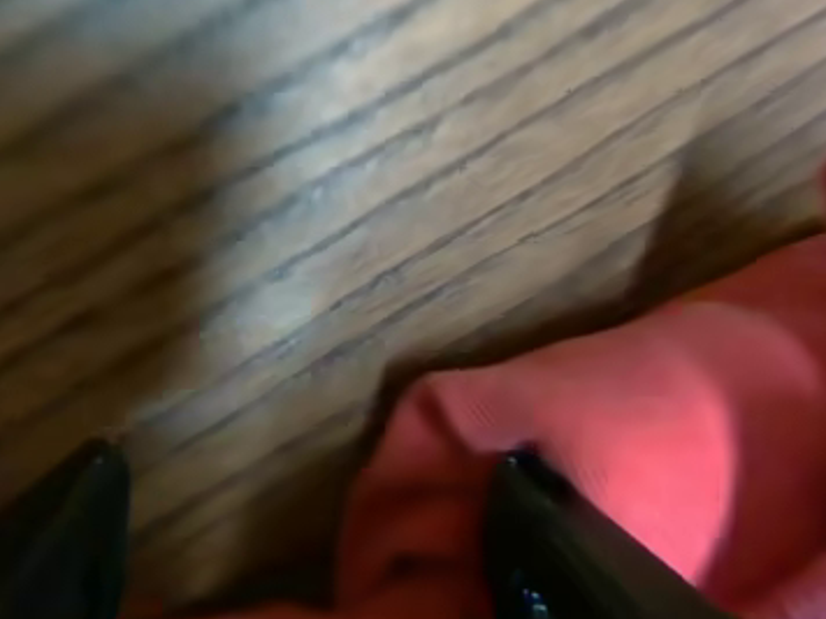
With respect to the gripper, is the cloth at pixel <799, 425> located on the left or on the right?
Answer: right
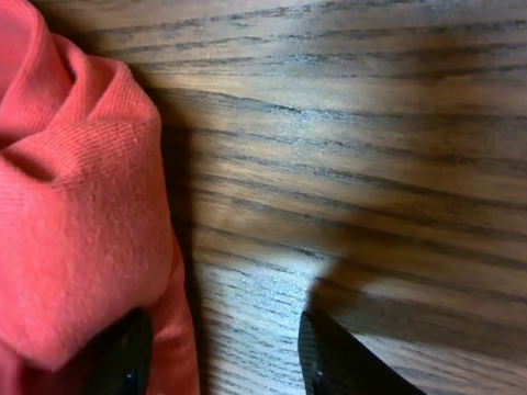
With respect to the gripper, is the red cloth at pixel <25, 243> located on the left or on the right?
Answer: left
